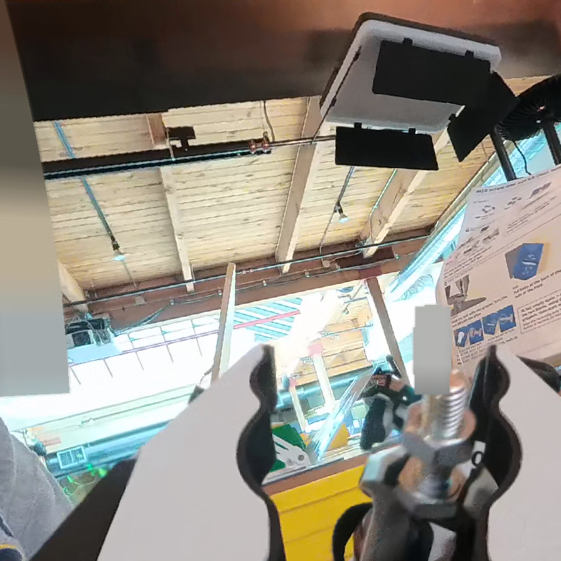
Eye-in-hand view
Which is closest to the camera between the spot at pixel (523,348) and the spot at pixel (62,170)?
[a] the spot at pixel (62,170) [b] the spot at pixel (523,348)
b
distance from camera to the spot at pixel (521,341)?
[a] 102 mm [b] 192 mm [c] 361 mm [d] 678 mm
d
what depth is the spot at pixel (462,13) at
[a] 6013 mm [b] 3016 mm [c] 1513 mm
b
Please report the distance between the lens and the spot at pixel (163,10).
[a] 2808 mm [b] 965 mm [c] 566 mm [d] 1646 mm
a
Is the spot at pixel (70,521) at less than 50 mm from the camera?
[a] Yes [b] No
b
How far does the spot at pixel (405,86) lie from the point of view of this shot?
[a] 197 mm [b] 414 mm [c] 870 mm [d] 93 mm
c
